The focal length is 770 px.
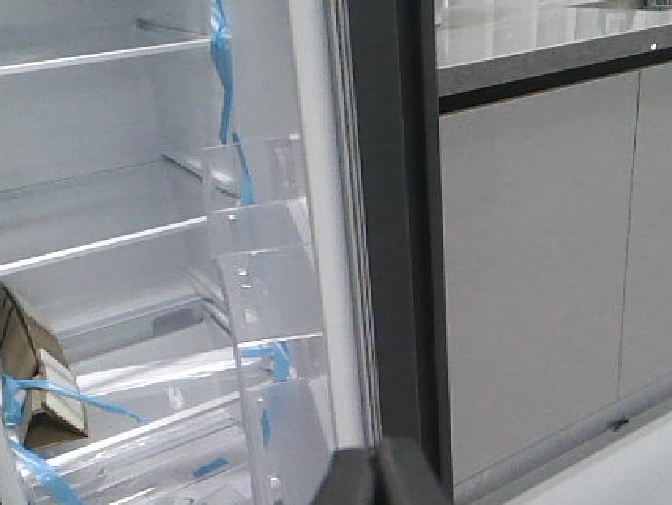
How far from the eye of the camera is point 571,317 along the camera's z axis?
1.344 meters

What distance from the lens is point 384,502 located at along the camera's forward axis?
9.3 cm

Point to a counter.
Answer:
(576, 22)

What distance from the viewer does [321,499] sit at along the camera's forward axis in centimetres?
9.3

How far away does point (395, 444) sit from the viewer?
0.360ft

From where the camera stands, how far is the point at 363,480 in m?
0.098
